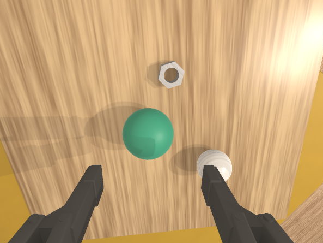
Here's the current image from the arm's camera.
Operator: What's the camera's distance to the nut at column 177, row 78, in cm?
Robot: Estimated at 20.6 cm.
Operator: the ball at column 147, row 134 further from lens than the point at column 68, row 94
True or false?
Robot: False.
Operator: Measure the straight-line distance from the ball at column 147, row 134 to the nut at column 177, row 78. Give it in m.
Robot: Best guess: 0.072 m.
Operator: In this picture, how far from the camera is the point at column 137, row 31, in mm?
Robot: Close to 196 mm.
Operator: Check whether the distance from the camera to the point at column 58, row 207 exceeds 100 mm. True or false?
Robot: True.
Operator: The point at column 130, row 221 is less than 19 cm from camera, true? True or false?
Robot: False.
